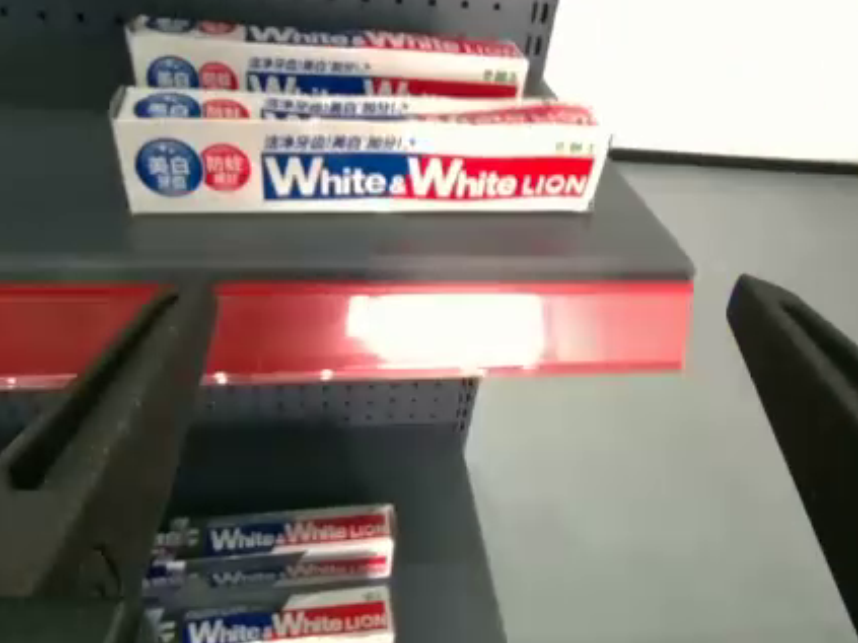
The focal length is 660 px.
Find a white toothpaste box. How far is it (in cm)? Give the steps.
Pixel: (193, 55)
Edges: (131, 50), (526, 72)
Size in the image = sqrt((526 - 131)^2 + (72 - 50)^2) = 396 px
Actual size: about 21.2 cm
Depth = focal length * actual size / size in the image = 660 * 21.2 / 396 = 35.3 cm
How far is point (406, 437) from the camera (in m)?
0.725
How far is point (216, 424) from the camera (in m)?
0.711
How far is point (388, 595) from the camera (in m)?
0.547
